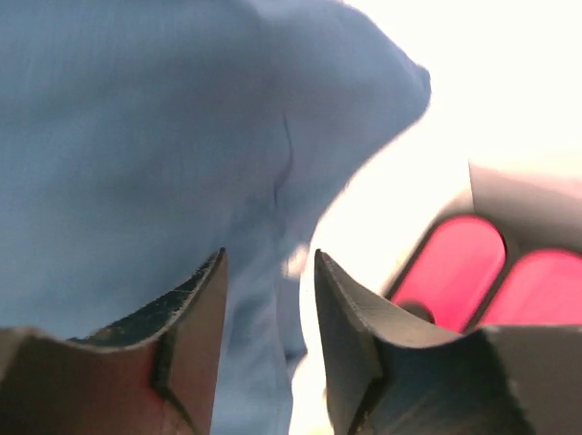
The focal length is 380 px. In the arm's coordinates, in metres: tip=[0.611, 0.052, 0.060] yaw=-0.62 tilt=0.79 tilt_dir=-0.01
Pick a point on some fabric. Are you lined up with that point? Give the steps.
Fabric: at (162, 120)
Where the gripper would land if lowered straight down: (227, 231)
Gap right in the image ≈ -0.020 m
Gap up in the image ≈ 0.052 m
Image right, in the arm's axes = (cos(yaw), sin(yaw)) = (cos(-0.62), sin(-0.62)) = (0.814, -0.581)
Image up, in the arm's axes = (-sin(yaw), cos(yaw)) = (0.581, 0.814)
Move = gap right × image right + gap up × image up = -0.020 × (0.814, -0.581) + 0.052 × (0.581, 0.814) = (0.014, 0.054) m
Target = tip + move = (0.611, 0.052) + (0.014, 0.054) = (0.625, 0.106) m
Distance to move = √(0.014² + 0.054²) = 0.056 m
Lined up (within 0.02 m)? 0.056 ≥ 0.02, so no
